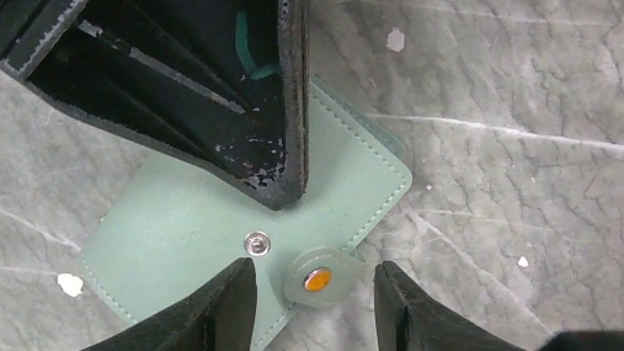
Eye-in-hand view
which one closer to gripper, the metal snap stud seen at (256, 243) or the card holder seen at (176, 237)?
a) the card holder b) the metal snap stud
b)
